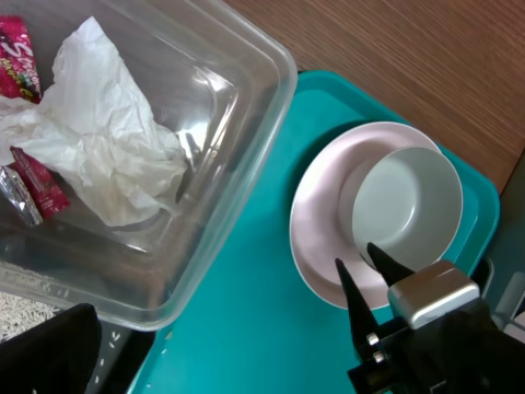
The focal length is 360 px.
Distance from the claw tips to the white tissue located at [89, 131] is estimated at 20.6 centimeters.
Straight-line range from the fingertips to the small white bowl located at [399, 201]: 30.4 centimeters.
The side of the gripper that the pink plate located at [319, 244] is on is the right.
Counting only the direction the gripper points, the pink plate located at [319, 244] is ahead of the jaw tips by 21.9 centimeters.
